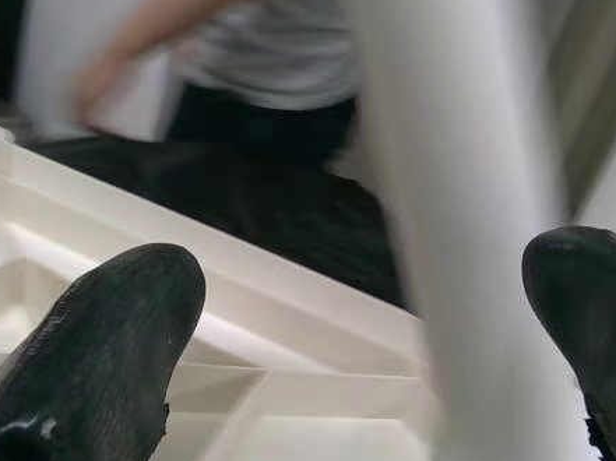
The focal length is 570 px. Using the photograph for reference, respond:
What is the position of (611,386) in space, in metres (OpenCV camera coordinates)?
(0.041, 0.021, 0.077)

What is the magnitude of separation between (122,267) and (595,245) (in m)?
0.072

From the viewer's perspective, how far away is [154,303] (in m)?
0.081

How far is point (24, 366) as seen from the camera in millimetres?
65

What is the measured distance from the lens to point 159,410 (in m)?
0.087

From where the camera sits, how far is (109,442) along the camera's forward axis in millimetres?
67

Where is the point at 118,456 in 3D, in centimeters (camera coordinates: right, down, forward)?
(-2.3, 2.7, 6.9)

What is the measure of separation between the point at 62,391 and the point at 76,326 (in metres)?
0.010

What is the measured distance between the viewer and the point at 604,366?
0.257 feet

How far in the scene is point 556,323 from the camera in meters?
0.092

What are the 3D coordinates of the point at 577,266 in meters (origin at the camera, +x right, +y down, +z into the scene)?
(0.041, 0.005, 0.086)

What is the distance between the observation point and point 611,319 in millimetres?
77

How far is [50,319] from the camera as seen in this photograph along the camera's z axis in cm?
7.5

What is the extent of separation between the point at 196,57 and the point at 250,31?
0.103 meters

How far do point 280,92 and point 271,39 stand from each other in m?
0.084

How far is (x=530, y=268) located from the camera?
9.9cm
